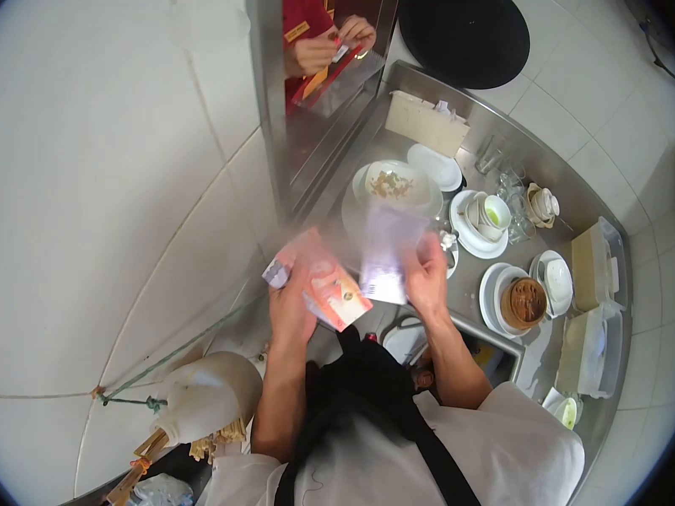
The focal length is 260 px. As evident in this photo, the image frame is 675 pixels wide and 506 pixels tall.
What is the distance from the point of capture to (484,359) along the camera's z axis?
917mm

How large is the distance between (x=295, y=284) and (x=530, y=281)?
2.274 feet

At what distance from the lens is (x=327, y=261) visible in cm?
34.8

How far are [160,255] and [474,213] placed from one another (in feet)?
2.44

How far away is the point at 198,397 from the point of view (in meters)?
0.30

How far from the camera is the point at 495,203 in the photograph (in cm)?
68.5

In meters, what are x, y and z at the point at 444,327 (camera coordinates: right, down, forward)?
(0.153, 0.106, 0.339)

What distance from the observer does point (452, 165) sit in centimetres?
74.6

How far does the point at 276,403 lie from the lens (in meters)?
0.33

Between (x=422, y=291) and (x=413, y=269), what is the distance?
0.03 metres

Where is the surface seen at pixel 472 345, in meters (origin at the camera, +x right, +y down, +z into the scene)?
(0.573, 0.392, 0.945)

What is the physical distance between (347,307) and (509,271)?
555mm

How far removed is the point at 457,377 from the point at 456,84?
2.775ft

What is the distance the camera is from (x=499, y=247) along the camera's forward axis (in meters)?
0.70

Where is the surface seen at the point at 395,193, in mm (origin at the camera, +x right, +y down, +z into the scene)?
(138, -140, 595)

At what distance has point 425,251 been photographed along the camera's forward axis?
365mm

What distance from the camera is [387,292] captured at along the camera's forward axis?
0.38 m
